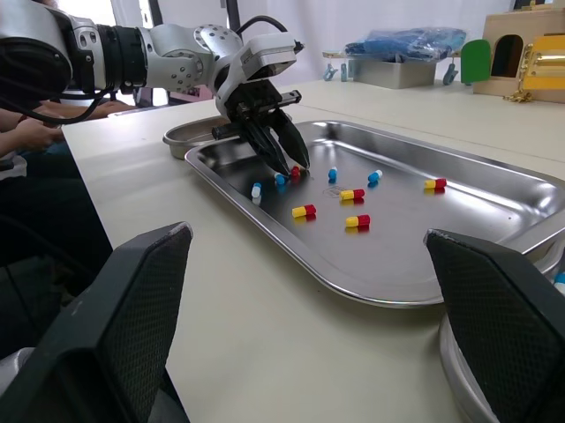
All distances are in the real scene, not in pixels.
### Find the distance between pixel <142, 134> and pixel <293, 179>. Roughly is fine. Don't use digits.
Thirty-five centimetres

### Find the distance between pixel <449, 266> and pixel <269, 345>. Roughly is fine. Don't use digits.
Eleven centimetres

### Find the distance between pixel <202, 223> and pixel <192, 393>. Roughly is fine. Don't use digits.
Sixteen centimetres

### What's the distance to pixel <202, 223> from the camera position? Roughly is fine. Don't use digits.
Thirty centimetres

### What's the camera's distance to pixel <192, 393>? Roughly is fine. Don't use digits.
Sixteen centimetres

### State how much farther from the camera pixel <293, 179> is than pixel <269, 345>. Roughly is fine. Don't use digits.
Seventeen centimetres

